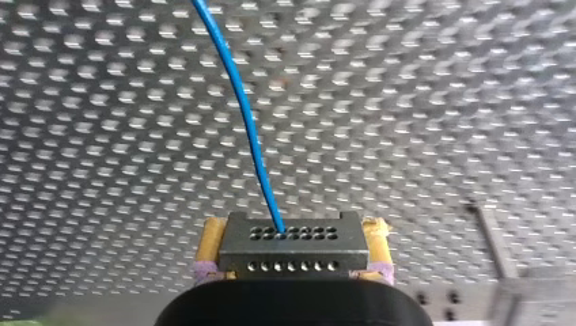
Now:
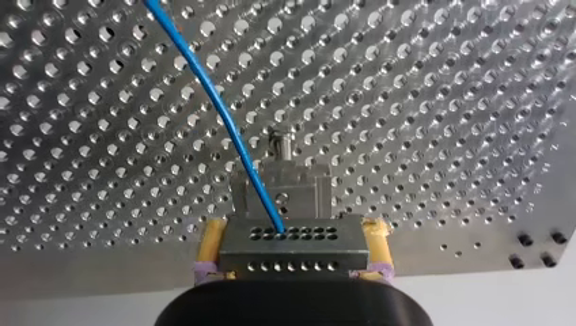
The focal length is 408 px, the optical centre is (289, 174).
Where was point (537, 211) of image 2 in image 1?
out of view
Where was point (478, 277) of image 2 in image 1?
out of view
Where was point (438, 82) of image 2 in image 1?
out of view
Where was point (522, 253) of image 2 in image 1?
out of view
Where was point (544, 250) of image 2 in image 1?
out of view
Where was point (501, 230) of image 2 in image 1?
out of view
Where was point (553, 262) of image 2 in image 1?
out of view
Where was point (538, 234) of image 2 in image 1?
out of view
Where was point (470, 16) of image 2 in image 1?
out of view
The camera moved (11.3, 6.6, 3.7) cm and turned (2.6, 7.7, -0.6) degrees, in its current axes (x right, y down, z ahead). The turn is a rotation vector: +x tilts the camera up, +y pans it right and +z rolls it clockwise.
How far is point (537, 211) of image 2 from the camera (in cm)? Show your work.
In image 1: out of view, so can't triangulate
Estimated depth ≈ 35.4 cm
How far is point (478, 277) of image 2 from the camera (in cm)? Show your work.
In image 1: out of view, so can't triangulate
Estimated depth ≈ 40.5 cm
